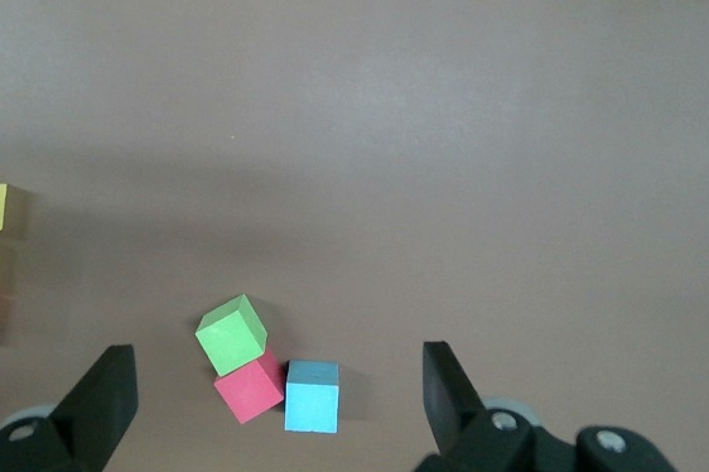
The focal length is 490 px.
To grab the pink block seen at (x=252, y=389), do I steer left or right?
left
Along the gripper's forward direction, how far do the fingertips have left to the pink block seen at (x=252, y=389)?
about 377 mm
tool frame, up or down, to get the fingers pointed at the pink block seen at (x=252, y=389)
down
